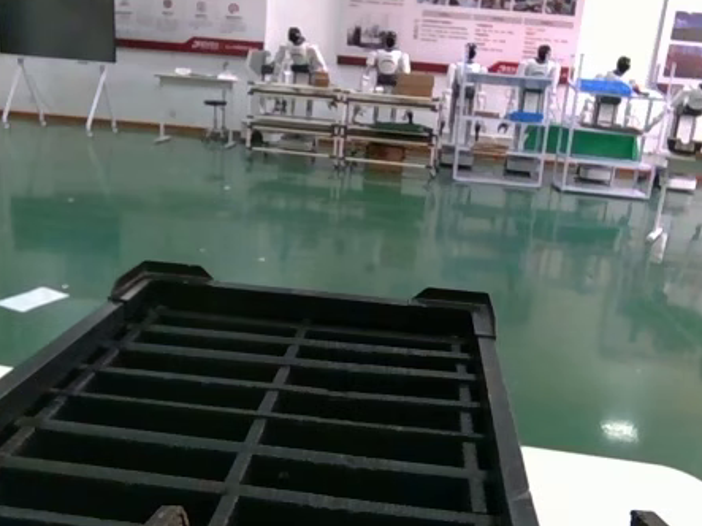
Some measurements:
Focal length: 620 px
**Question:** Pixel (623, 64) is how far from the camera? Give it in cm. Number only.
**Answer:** 635.3

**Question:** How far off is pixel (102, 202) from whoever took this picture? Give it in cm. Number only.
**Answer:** 436.8

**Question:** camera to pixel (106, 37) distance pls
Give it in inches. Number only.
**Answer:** 258.0

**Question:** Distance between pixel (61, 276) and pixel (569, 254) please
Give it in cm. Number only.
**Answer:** 304.9

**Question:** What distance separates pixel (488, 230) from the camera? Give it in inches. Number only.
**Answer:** 177.1

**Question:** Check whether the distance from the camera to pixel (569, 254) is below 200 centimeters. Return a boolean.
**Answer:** false

